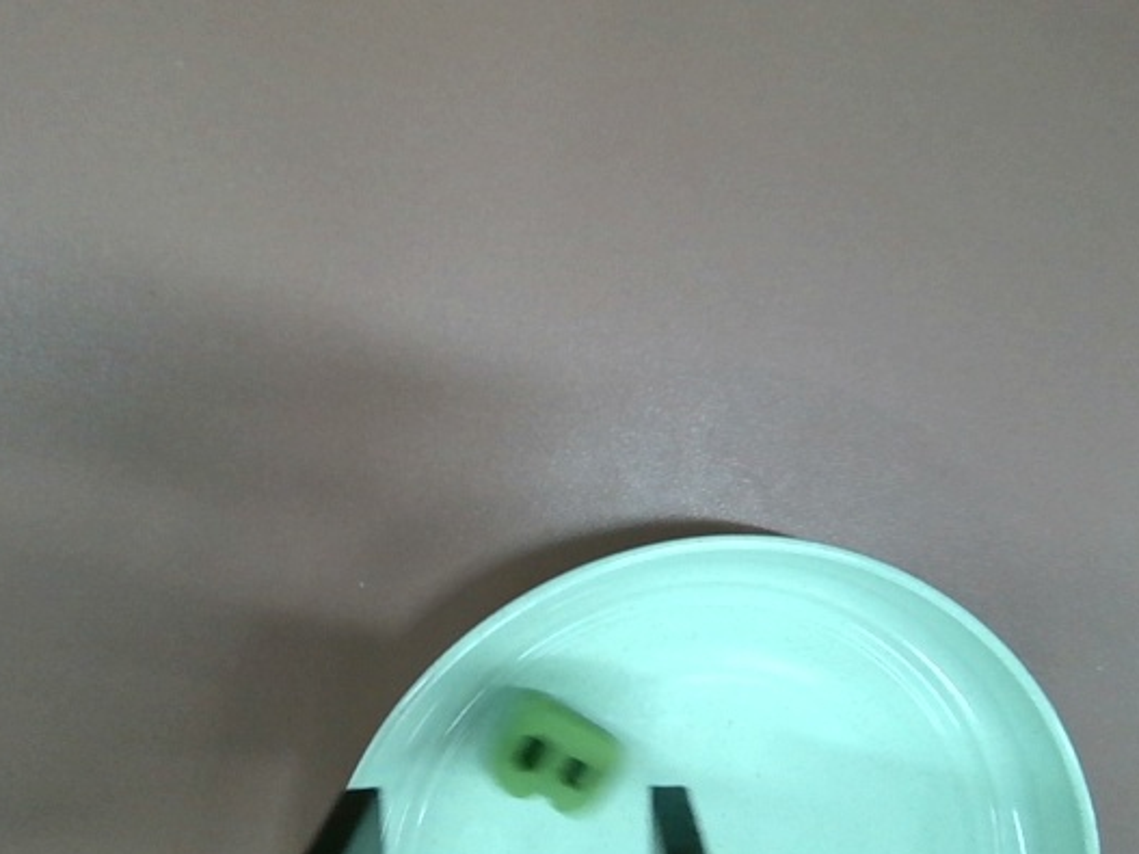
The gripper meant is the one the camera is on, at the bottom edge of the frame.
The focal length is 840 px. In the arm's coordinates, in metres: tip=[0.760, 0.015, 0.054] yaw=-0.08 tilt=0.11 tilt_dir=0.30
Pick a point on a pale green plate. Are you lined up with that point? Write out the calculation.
Pale green plate: pixel (863, 746)
Spot straight below the gripper: (506, 753)
Gap right in the image: about 0.095 m
Gap up in the image: about -0.004 m
Image right, in the arm's axes = (cos(yaw), sin(yaw)) = (cos(-0.08), sin(-0.08)) = (0.997, -0.080)
Image up, in the arm's axes = (-sin(yaw), cos(yaw)) = (0.080, 0.997)
Move = gap right * image right + gap up * image up = 0.095 * (0.997, -0.080) + (-0.004) * (0.080, 0.997) = (0.094, -0.012) m
New position = tip + move = (0.760, 0.015) + (0.094, -0.012) = (0.854, 0.003) m
Length of the move = sqrt(0.094^2 + (-0.012)^2) = 0.095 m
Lined up (within 0.02 m)? 0.095 >= 0.02, so no
